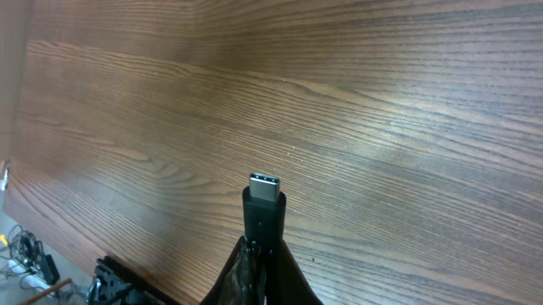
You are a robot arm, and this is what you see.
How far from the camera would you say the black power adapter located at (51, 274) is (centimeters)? 201
